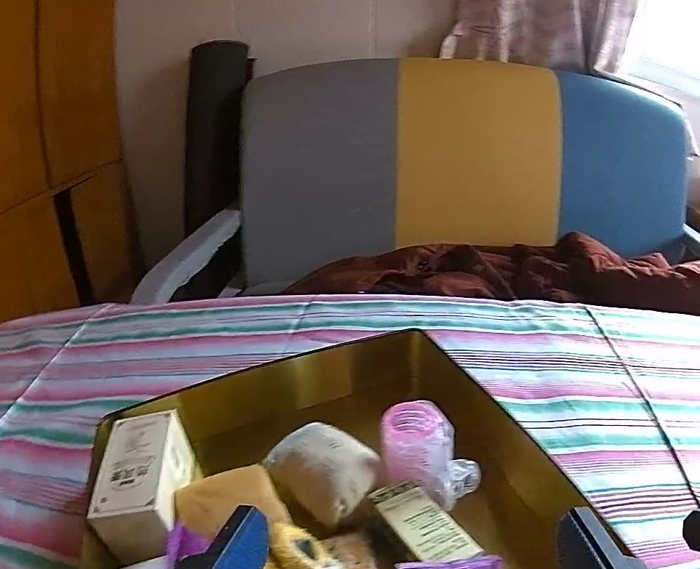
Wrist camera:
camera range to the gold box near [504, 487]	10.5 inches
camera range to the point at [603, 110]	36.4 inches
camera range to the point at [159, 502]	8.9 inches
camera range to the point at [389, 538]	8.6 inches
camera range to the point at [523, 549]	8.7 inches
